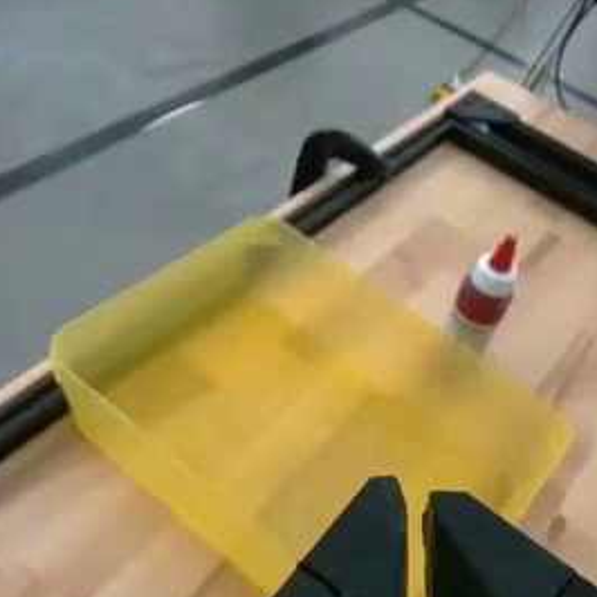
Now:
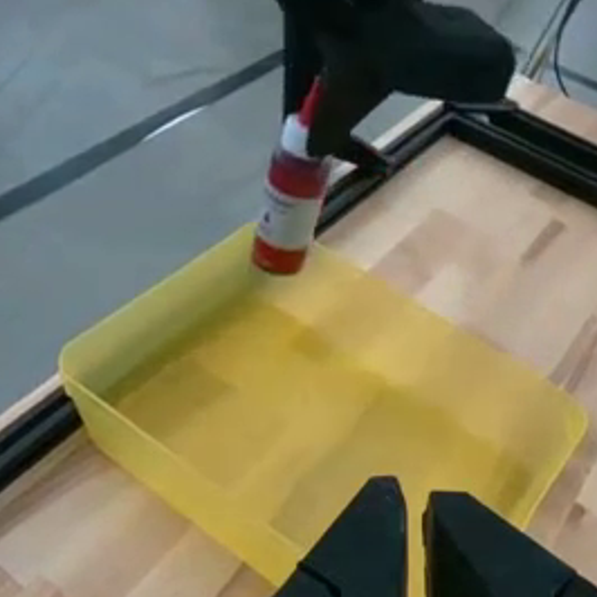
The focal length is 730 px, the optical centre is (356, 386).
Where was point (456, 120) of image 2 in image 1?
[457, 128]
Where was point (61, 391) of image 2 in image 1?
[50, 377]
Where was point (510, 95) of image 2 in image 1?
[511, 106]
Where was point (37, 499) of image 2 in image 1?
[19, 485]
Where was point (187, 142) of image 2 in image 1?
[185, 135]
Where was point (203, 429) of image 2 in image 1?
[190, 423]
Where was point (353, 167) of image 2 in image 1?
[352, 169]
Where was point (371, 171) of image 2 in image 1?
[370, 174]
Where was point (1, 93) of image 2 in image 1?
out of view
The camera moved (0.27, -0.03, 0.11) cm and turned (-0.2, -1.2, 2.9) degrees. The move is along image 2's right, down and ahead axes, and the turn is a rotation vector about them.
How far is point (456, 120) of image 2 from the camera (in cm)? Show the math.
In image 1: (457, 128)
Lens distortion: small
Corrected for the turn = (457, 128) rotated by (0.2, 1.2, -2.9) degrees = (459, 119)
Disparity in x = 459 − 456 = 3 px, too small to triangulate
Depth by eye ≈ 71.9 cm
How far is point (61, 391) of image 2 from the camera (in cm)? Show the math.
In image 1: (50, 377)
Lens distortion: small
Corrected for the turn = (50, 377) rotated by (0.2, 1.2, -2.9) degrees = (68, 390)
Disparity in x = 68 − 61 = 7 px, too small to triangulate
Depth by eye ≈ 43.4 cm
